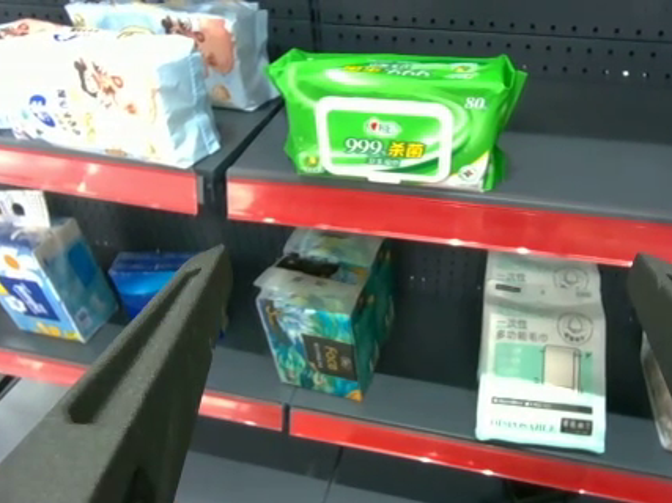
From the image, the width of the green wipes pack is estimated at 105 millimeters.
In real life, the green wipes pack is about 181 millimeters long.
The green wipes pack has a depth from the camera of 417 millimeters.
